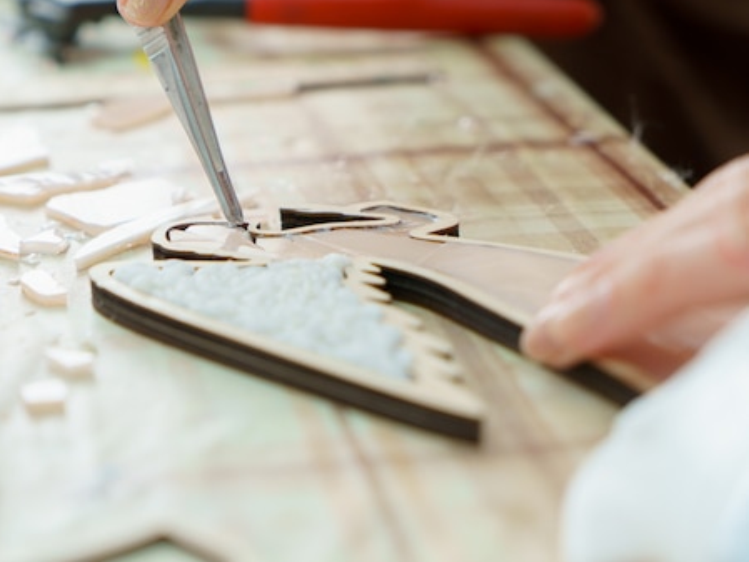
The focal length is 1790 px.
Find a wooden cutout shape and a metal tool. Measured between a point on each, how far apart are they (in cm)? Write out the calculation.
Wooden cutout shape: pixel (402, 272), depth ≈ 40.4 cm
Metal tool: pixel (191, 105), depth ≈ 44.1 cm
Difference across the image ≈ 6.3 cm
Depth difference = 44.1 - 40.4 = 3.7 cm
Distance = sqrt(difference across the image^2 + depth difference^2) = sqrt(6.3^2 + 3.7^2) = 7.3 cm
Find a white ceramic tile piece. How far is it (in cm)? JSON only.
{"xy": [42, 185], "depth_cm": 47.5}
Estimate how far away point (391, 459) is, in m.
0.36
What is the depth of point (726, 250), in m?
0.35
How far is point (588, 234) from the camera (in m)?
0.45
